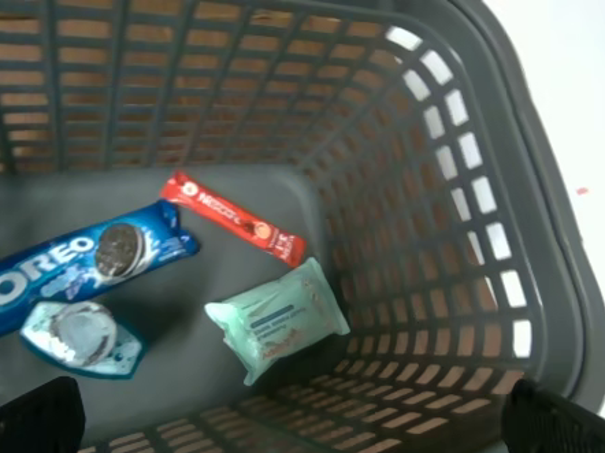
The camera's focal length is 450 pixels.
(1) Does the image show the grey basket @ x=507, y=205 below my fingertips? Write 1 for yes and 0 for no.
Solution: 0.
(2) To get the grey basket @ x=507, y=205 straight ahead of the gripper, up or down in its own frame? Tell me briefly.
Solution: Move the gripper down.
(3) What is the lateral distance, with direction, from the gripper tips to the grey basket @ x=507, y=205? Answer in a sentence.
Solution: The left/right displacement of the grey basket relative to the tool tip is 15.1 cm to the right.
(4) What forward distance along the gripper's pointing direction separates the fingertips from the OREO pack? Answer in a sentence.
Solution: The axial distance from the jaws to the OREO pack is 23.5 cm.
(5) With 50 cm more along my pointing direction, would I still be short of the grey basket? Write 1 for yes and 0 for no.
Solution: 0
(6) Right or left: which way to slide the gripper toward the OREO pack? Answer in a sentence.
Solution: To bring the tool in line with the OREO pack, nudge it left.
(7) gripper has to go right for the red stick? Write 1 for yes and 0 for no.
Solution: 0
